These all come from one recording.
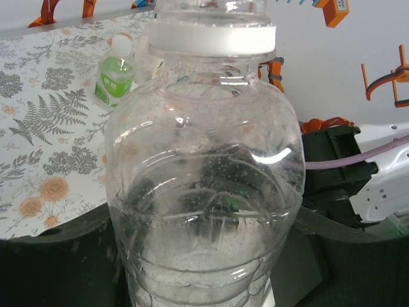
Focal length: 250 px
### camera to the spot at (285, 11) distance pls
69.4 cm

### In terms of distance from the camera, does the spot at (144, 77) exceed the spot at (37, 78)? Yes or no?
yes

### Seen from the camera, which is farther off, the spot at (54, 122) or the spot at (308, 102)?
the spot at (308, 102)

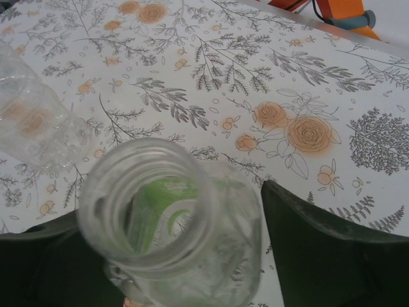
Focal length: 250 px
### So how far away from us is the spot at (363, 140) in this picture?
21.9 cm

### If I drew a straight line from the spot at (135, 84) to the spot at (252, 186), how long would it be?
17.5 cm

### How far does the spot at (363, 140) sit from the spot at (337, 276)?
19.0 cm

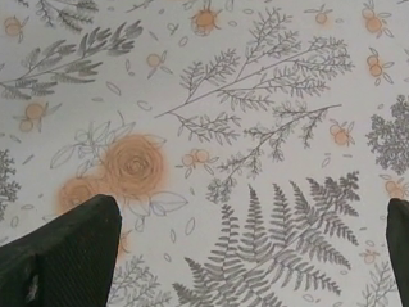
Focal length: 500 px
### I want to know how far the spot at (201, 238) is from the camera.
35.7 cm

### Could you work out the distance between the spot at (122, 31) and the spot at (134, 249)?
15.6 cm

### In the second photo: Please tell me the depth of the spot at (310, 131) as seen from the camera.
23.0 cm

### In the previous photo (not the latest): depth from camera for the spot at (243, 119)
24.5 cm

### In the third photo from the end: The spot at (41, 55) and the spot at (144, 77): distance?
21.5 cm

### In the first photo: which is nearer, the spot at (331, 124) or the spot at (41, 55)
the spot at (41, 55)

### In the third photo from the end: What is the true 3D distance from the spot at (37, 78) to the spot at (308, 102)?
72.0 cm

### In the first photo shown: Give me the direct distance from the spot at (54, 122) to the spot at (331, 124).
74.6 cm

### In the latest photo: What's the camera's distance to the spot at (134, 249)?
35.2 cm

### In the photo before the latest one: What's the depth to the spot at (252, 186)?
21.5 cm

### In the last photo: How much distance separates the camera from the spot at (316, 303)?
35.8 cm

